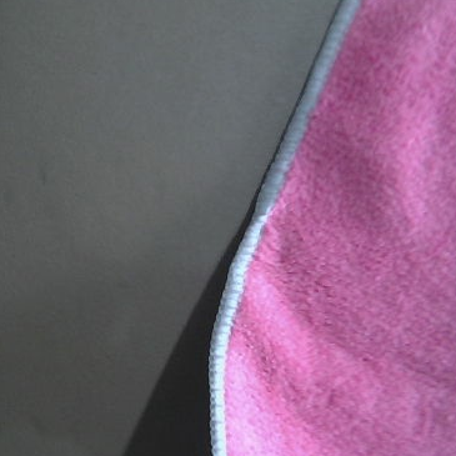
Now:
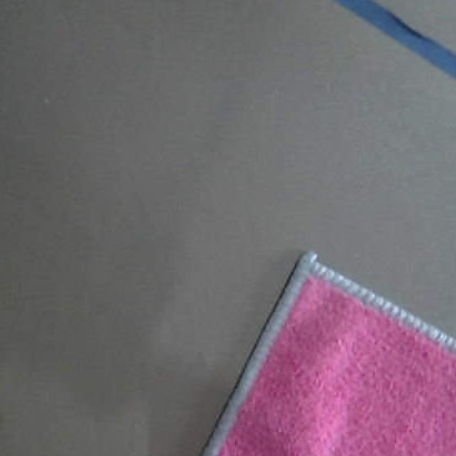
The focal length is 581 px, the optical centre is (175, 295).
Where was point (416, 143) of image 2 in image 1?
out of view
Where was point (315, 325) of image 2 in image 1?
[394, 10]
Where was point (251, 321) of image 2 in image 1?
[316, 13]
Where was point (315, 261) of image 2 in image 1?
out of view
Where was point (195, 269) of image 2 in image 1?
out of view
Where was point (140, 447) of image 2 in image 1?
[198, 169]
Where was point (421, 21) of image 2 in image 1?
out of view
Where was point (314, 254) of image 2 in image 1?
out of view
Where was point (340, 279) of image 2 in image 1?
out of view
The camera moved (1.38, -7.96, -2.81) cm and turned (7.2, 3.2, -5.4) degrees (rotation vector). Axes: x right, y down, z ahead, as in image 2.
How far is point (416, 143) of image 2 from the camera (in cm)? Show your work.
Same point in image 1: out of view, so can't triangulate
Depth ≈ 26.4 cm
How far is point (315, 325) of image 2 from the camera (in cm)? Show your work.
Same point in image 1: (394, 10)
Lens distortion: small
Without the rotation = (394, 10) rotated by (-7.2, -3.2, 5.4) degrees = (369, 119)
Disparity in y = 119 - 325 = -206 px
Pixels from centre = 119 - 295 = -176 px
Depth = (focal length · move down - pixels from centre · move ahead) / disparity = (581 · (-7.96) - (-176) · (-2.81)) / (-206) = (-4624.76 - 494.56) / (-206) = -5119.32 / (-206) = 24.9 cm
